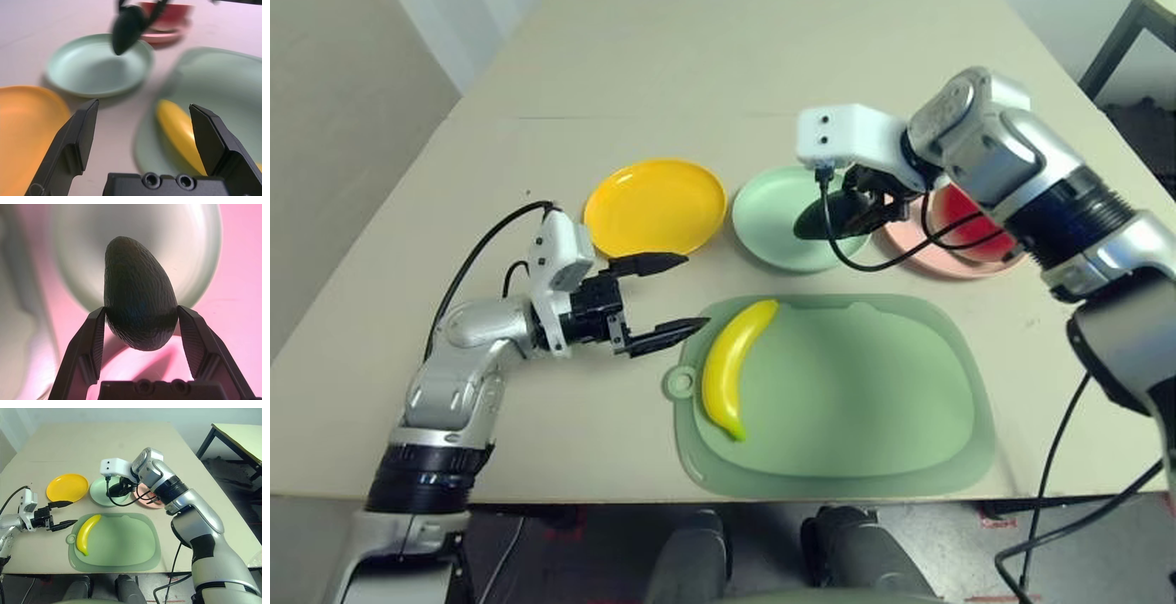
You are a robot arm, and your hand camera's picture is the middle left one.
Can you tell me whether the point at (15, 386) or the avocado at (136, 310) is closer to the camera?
The avocado at (136, 310)
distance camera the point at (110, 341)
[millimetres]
202 millimetres
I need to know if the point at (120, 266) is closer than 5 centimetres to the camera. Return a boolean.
False
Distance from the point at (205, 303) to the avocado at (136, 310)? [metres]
0.16 metres
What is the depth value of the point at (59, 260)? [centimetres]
16 centimetres
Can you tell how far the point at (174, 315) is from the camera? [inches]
5 inches
